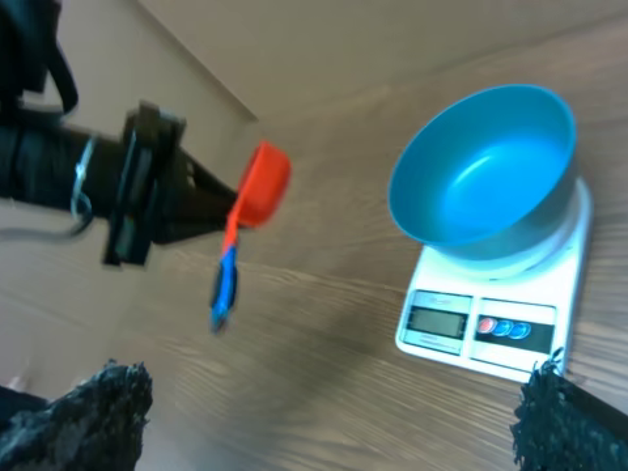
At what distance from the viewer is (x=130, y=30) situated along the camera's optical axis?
2.899 feet

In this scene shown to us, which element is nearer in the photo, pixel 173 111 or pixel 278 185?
pixel 278 185

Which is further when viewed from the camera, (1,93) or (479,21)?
(479,21)

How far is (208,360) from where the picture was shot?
0.648 meters

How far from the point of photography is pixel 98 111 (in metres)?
0.868

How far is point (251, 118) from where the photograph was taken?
106.6 cm

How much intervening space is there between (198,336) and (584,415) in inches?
26.93

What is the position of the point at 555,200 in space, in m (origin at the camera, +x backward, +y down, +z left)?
(-0.300, -0.025, -0.177)

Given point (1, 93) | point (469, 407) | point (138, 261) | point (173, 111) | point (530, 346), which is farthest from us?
point (173, 111)

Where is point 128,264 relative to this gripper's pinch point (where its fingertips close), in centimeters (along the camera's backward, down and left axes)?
(-19.8, -1.5, 12.9)

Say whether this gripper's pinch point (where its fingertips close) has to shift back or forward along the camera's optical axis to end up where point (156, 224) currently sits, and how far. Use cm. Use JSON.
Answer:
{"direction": "forward", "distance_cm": 18.8}

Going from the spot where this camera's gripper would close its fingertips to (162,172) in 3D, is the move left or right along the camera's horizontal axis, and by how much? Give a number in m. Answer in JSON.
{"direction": "left", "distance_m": 0.104}

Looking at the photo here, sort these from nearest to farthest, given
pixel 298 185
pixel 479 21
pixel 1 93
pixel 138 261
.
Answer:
pixel 1 93 < pixel 138 261 < pixel 479 21 < pixel 298 185

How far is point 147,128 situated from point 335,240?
14.11 inches

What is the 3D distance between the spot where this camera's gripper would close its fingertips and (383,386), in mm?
348

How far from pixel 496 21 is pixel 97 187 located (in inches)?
20.67

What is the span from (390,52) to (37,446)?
706 mm

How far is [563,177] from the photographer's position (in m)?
0.291

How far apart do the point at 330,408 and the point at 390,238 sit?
0.684 ft

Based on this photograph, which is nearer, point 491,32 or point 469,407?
point 469,407

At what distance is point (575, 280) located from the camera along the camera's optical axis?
0.325m

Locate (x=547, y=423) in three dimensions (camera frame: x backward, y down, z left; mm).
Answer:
(-82, 38, -47)

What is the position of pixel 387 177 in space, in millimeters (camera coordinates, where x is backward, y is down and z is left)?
(-589, -81, -104)

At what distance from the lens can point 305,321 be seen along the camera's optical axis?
0.548m

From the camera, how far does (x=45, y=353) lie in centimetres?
85.8

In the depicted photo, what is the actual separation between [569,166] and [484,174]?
124mm

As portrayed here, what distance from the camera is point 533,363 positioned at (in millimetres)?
318
